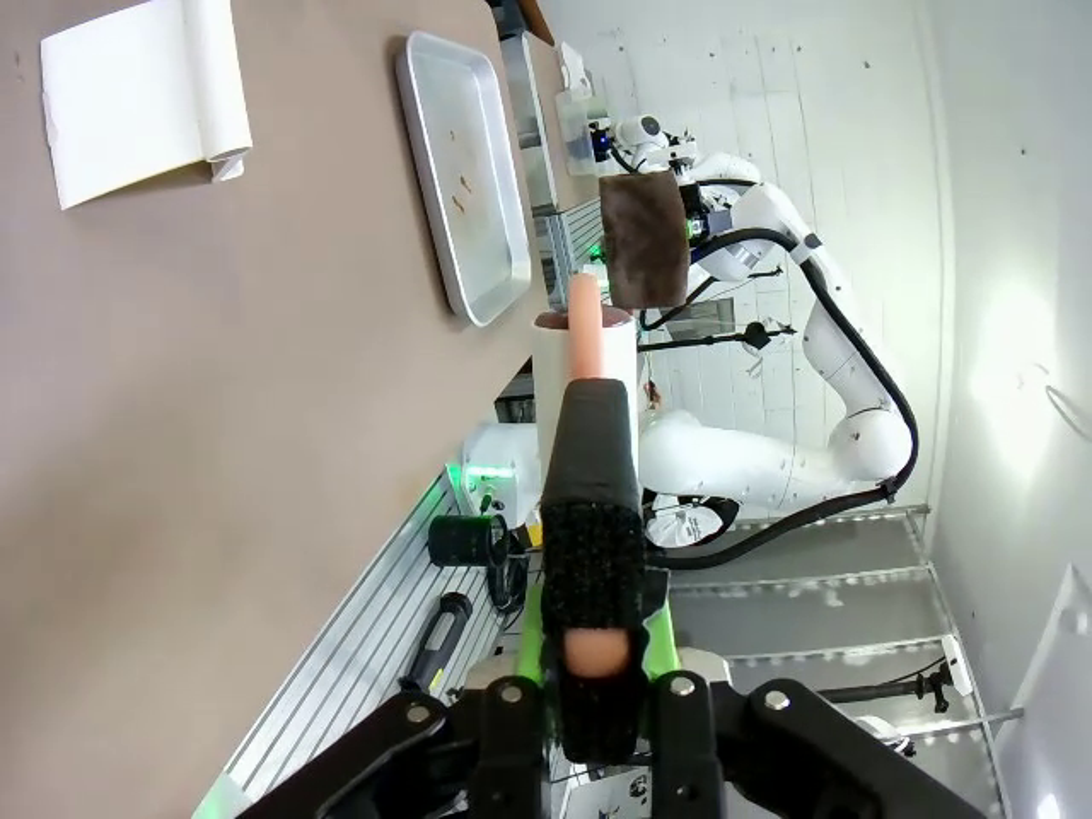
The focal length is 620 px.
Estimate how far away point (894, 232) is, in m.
3.103
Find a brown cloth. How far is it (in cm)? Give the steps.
Position in the image: (642, 203)
Edges: (639, 175), (653, 306)
Apparent span = √((653 − 639)² + (306 − 175)²) = 132 px
Physical span ≈ 15.9 cm
Distance from the camera = focal length × physical span ÷ apparent span = 620 × 15.9 ÷ 132 = 74.7 cm
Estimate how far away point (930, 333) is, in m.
3.256
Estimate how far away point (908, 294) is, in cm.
321.6
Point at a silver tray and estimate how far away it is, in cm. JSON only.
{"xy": [449, 84], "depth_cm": 71.7}
